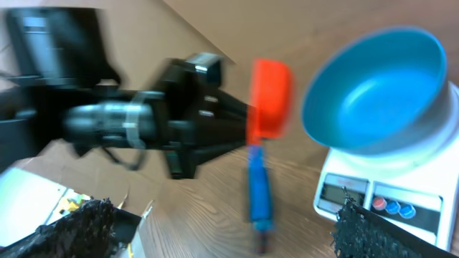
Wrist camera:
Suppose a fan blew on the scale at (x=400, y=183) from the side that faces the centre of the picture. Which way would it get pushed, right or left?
right
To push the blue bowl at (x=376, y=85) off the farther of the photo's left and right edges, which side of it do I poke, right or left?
right
